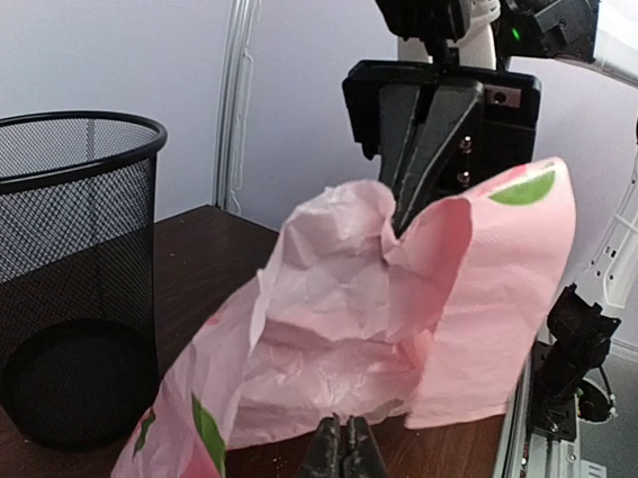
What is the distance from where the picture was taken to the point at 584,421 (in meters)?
0.376

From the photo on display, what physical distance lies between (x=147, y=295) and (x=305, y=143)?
524 mm

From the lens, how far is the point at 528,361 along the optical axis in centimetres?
48.5

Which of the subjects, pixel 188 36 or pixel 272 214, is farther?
pixel 272 214

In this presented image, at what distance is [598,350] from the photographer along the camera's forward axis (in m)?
0.348

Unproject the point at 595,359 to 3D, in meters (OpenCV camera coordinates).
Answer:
(0.327, 0.145, 0.352)

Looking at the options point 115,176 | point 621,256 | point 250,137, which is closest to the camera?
point 115,176

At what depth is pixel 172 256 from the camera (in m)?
0.628

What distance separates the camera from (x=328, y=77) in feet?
2.282

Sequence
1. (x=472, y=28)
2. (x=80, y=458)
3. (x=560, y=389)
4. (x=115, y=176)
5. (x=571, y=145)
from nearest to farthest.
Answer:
1. (x=472, y=28)
2. (x=115, y=176)
3. (x=80, y=458)
4. (x=560, y=389)
5. (x=571, y=145)

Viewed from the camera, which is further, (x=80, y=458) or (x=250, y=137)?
(x=250, y=137)

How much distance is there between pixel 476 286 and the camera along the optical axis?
11.6 cm

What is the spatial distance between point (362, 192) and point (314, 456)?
8.9 cm

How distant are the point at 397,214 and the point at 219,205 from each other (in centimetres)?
81.3

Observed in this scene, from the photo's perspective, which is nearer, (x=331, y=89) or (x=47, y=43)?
(x=47, y=43)

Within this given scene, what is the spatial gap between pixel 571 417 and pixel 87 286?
0.546 meters

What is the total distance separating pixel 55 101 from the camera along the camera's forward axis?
1.567 ft

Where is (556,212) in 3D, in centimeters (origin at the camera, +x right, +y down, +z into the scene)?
(7.8, -0.9, 10.8)

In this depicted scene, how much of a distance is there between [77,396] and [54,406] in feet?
0.088

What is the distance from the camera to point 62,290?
22.1 centimetres

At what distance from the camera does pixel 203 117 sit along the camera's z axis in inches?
30.77

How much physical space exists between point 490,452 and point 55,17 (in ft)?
2.710

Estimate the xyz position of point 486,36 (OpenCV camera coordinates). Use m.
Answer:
(0.078, -0.096, 0.150)
